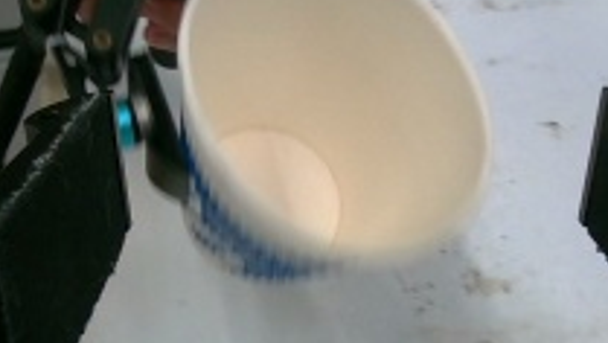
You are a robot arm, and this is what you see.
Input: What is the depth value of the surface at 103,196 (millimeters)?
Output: From where the picture was taken, the surface at 103,196 is about 94 millimeters away.
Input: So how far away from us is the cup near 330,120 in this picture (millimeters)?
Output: Measured from the camera, the cup near 330,120 is 200 millimeters away.
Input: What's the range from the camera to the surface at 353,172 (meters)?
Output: The range from the camera to the surface at 353,172 is 0.199 meters.
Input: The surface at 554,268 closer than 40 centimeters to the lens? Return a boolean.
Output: True
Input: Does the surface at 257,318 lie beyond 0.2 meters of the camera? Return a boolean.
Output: True
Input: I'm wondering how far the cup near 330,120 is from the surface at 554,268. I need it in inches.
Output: Going straight from the surface at 554,268 to the cup near 330,120 covers 5.8 inches.
